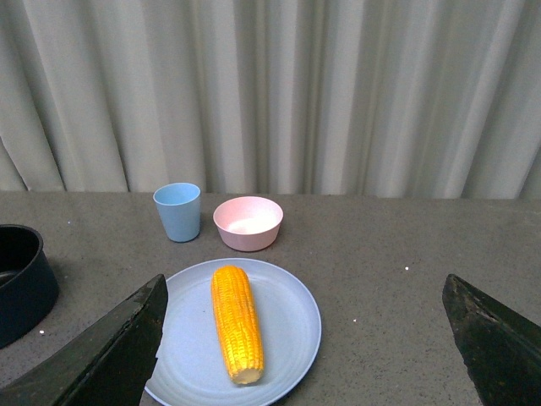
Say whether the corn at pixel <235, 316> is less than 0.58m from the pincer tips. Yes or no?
Yes.
